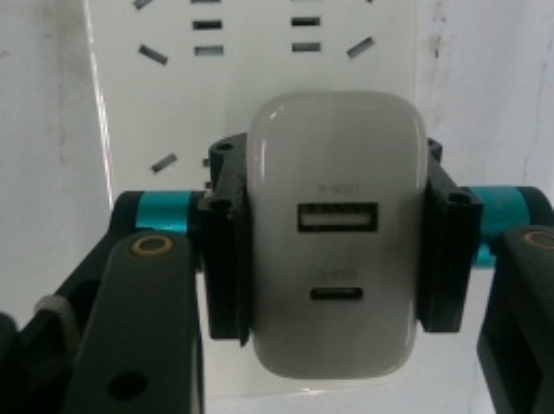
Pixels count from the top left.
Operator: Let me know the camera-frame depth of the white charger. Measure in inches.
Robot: 3.5 inches
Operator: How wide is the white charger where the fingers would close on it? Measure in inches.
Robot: 1.3 inches
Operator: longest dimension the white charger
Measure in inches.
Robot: 2.3 inches
